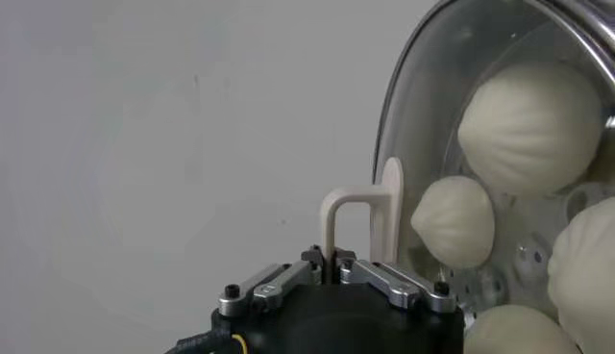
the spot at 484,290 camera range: 25.7 cm
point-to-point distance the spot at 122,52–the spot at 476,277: 55.8 cm
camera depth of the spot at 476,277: 26.7 cm
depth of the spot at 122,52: 48.3 cm
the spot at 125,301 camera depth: 53.0 cm
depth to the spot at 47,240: 51.6 cm
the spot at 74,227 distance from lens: 51.5 cm
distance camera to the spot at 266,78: 49.3 cm
